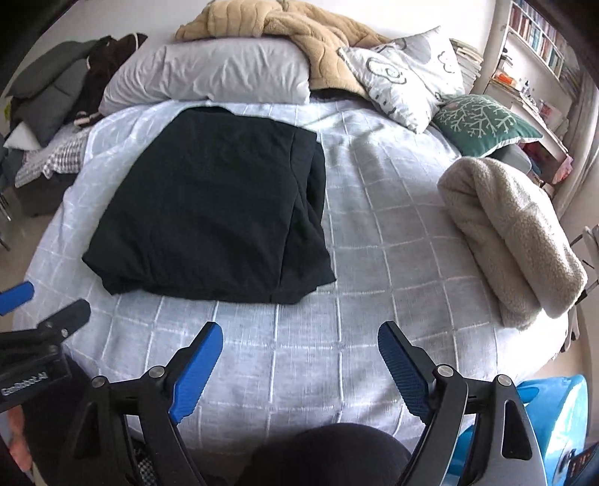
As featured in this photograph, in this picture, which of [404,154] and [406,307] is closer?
[406,307]

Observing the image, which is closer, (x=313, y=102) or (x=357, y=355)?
(x=357, y=355)

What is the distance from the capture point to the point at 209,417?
168 mm

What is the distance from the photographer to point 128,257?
191 mm

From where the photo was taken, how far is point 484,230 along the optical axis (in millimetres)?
235

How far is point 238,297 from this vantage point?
0.749 ft

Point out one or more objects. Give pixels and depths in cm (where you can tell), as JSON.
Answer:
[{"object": "beige blanket", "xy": [513, 232]}, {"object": "black garment", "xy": [210, 209], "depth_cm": 22.6}]

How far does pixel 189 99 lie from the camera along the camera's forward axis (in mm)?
521

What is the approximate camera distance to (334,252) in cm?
28.9

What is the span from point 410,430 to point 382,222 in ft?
0.900

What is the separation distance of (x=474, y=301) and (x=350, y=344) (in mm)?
166

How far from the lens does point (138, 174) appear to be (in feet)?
0.766

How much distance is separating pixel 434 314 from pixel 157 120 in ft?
2.386

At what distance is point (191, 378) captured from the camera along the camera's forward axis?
7.3 cm

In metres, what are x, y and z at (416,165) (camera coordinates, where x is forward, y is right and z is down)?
(0.416, 0.242, -0.192)

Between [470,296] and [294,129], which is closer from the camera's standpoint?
[470,296]

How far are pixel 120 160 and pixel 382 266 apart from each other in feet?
1.833

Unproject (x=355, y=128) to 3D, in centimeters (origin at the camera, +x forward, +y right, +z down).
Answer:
(50.7, 13.6, -32.5)
